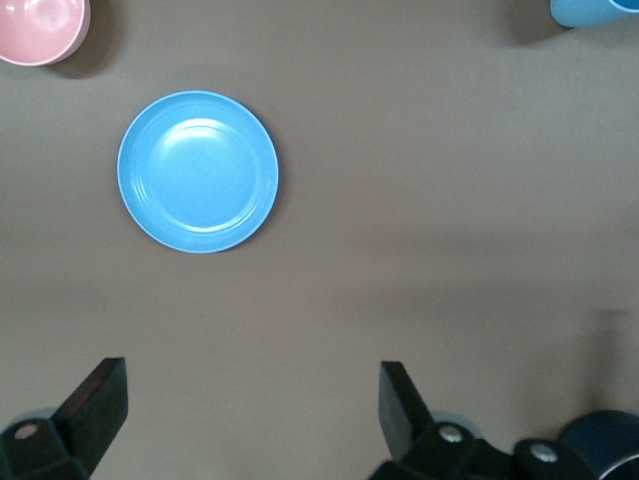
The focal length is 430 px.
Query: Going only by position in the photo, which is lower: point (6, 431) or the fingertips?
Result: Point (6, 431) is lower in the photo.
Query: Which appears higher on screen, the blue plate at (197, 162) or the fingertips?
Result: The blue plate at (197, 162) is higher in the shot.
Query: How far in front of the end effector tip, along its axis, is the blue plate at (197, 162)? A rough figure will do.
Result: The remaining forward travel before the fingers are even with the blue plate is 16 inches.
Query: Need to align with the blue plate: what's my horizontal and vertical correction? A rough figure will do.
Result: Getting the TCP in line with the blue plate takes 4 inches left and 3 inches up.
